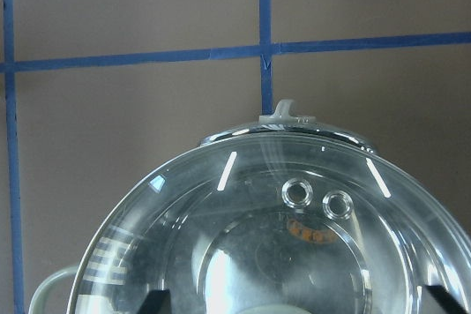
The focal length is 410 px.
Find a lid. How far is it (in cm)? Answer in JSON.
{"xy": [288, 221], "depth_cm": 27.2}
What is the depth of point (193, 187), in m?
0.25
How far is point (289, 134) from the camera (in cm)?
23.9
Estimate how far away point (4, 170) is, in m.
0.39
